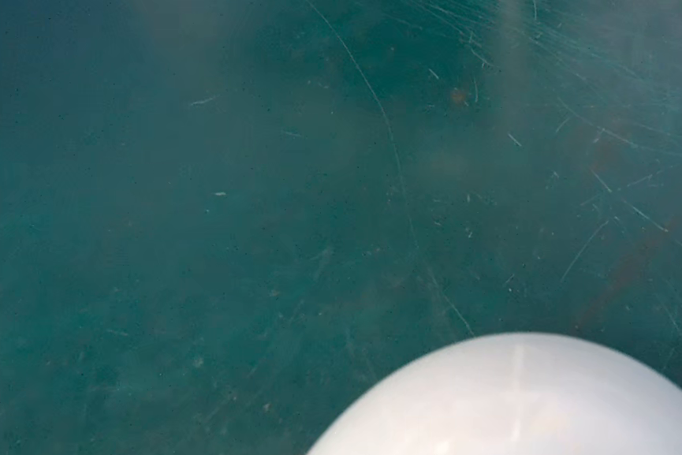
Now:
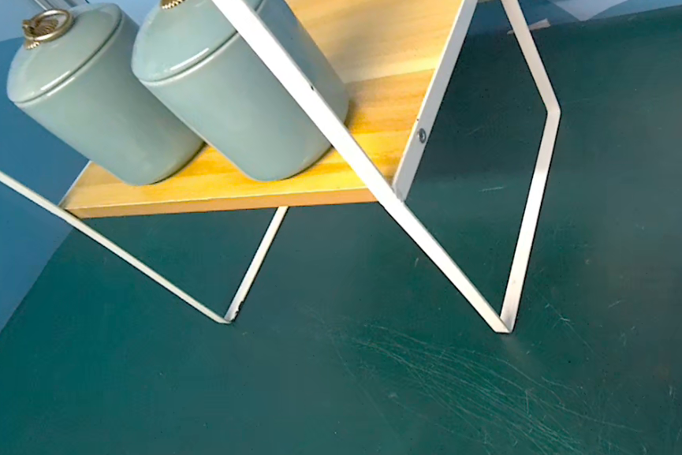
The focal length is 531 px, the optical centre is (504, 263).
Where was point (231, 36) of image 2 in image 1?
out of view
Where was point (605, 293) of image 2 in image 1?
out of view
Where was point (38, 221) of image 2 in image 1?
out of view
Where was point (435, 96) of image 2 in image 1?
out of view
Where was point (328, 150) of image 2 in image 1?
out of view
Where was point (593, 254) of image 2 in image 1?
out of view
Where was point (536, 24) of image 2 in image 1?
out of view
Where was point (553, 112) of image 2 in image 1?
out of view
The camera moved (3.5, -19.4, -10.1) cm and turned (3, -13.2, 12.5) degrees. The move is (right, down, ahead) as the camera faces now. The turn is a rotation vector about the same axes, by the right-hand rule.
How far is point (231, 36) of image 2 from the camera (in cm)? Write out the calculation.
Same point in image 1: out of view, so can't triangulate
Depth by eye ≈ 24.0 cm
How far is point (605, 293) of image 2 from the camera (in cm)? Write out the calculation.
Same point in image 1: out of view, so can't triangulate
Depth by eye ≈ 37.5 cm
